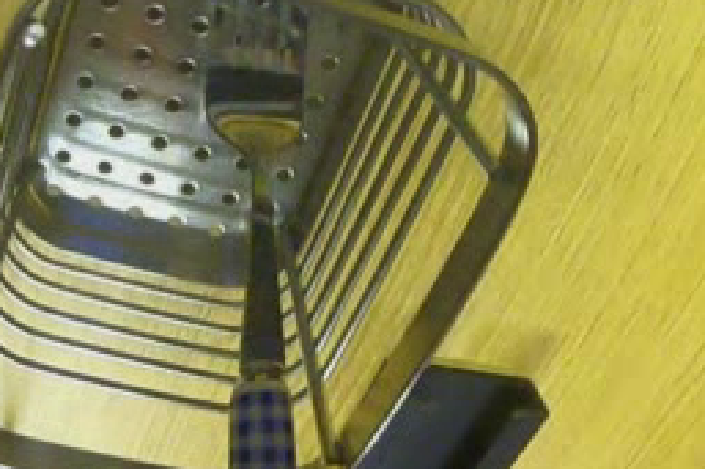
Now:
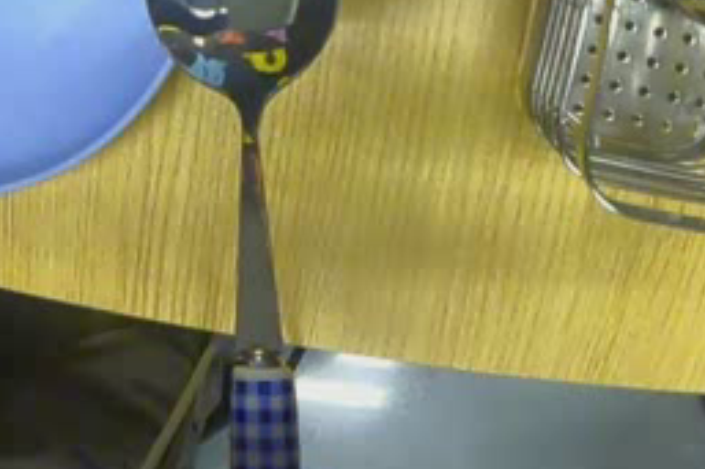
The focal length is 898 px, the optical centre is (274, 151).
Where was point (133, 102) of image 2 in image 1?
out of view
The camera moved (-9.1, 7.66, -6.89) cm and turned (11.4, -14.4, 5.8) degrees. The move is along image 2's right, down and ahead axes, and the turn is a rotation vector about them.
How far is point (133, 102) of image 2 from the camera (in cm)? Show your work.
Same point in image 1: out of view, so can't triangulate
Depth by eye ≈ 28.8 cm
